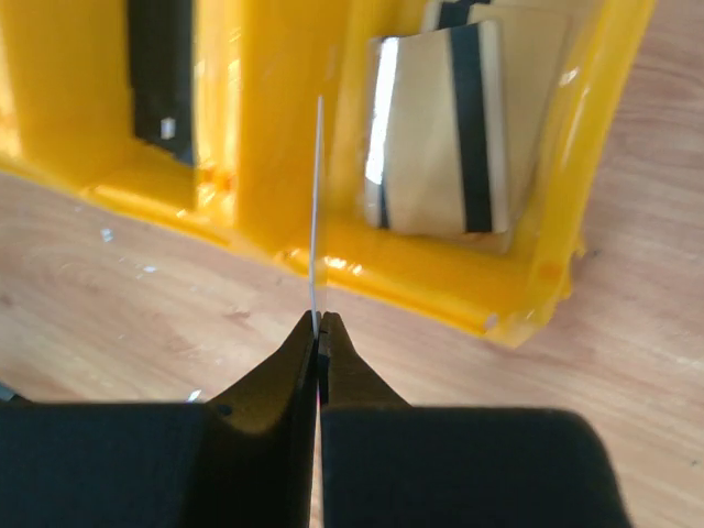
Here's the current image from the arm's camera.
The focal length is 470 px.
Pixel 110,34 has a depth from the camera of 23.5cm.
Pixel 366,224 has a depth from the camera of 23.0cm.
Pixel 72,96 is more remote from the camera than pixel 625,186 by 3.7cm.
A straight line from pixel 514,154 to pixel 636,118 would be 4.5cm long.
The distance from the camera to pixel 514,154 is 19.6cm.
